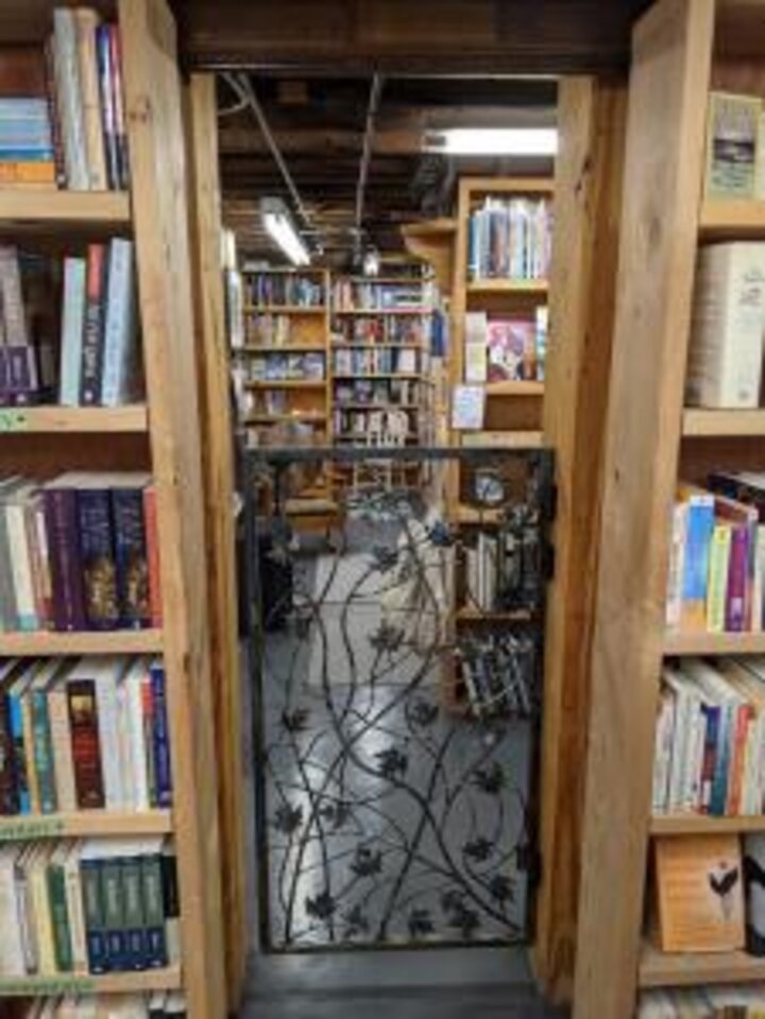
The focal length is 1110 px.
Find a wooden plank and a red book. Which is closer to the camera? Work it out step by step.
Wooden plank: pixel (218, 514), depth ≈ 212.2 cm
Red book: pixel (152, 554), depth ≈ 178.6 cm
Depths: 178.6 < 212.2
Closer to the camera: red book
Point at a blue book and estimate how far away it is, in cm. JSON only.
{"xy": [160, 736], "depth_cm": 186.2}
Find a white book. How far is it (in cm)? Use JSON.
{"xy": [72, 330], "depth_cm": 171.4}
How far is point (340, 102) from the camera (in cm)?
314.7
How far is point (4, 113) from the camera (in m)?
1.688
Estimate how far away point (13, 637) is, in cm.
179.5
